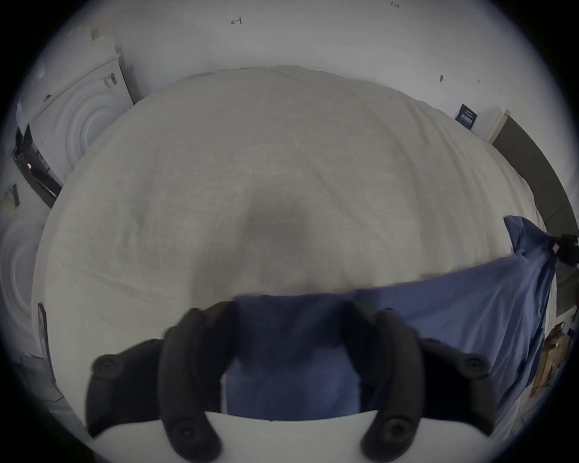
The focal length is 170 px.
The nearer to the camera, of the spot at pixel (340,123) and the spot at pixel (374,184), is the spot at pixel (374,184).
A straight line from the spot at pixel (430,175) to the spot at pixel (374,184) would be 4.4 inches long.
Along the camera's viewing axis, the spot at pixel (430,175) is 6.8 inches out.
The distance from the camera to the spot at pixel (354,289) is 4.3 inches.
The spot at pixel (187,213) lies at a distance from the spot at pixel (246,99) of about 10.1 inches.
The spot at pixel (232,255) sits 4.7 inches from the camera.
